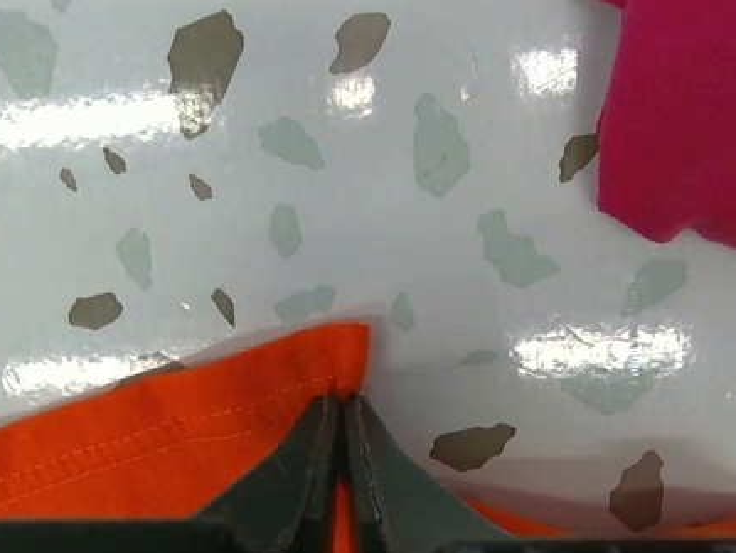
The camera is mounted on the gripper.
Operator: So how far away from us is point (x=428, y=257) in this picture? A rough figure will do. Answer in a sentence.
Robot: As far as I can tell, point (x=428, y=257) is 142 mm from the camera.
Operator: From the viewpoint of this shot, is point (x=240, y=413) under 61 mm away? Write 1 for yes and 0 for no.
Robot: 0
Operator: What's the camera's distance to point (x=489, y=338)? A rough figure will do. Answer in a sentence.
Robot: Looking through the camera, point (x=489, y=338) is about 145 mm away.
